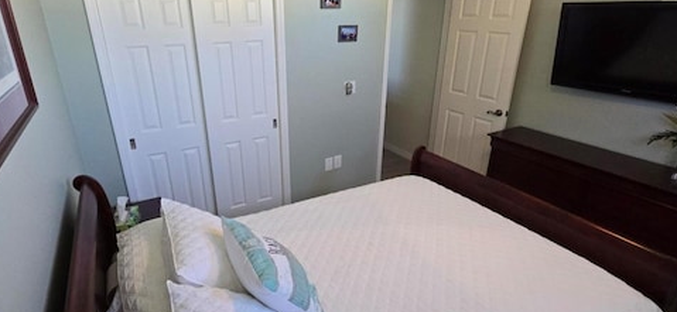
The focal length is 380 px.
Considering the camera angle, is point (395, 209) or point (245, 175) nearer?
point (395, 209)

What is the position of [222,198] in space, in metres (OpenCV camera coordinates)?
(-0.94, 0.34, 3.00)

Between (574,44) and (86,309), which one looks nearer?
(86,309)

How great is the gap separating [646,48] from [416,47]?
2044mm

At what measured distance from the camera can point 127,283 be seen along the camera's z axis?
1.21 metres

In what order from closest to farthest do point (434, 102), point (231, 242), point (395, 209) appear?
1. point (231, 242)
2. point (395, 209)
3. point (434, 102)

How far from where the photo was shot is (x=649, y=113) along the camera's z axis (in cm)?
251

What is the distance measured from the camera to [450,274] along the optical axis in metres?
1.55

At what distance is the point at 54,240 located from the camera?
4.12ft

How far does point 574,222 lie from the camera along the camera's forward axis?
5.97 ft

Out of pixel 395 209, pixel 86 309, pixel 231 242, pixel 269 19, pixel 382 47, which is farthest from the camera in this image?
pixel 382 47

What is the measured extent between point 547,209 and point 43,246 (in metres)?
2.11

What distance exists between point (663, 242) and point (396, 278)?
1.74 meters

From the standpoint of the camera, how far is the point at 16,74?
3.90 feet

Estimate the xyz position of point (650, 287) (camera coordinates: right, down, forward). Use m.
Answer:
(1.21, 0.51, 1.53)

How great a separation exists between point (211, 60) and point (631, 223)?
9.38ft

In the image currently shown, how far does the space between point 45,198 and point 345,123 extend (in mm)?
2419

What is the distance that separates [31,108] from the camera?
1289 mm

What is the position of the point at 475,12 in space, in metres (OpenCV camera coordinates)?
(1.14, -1.21, 3.22)

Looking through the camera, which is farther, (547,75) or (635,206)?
(547,75)

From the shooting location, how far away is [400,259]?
1.65m

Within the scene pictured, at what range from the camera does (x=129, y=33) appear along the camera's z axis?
2279 millimetres

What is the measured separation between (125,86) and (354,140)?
1915 millimetres
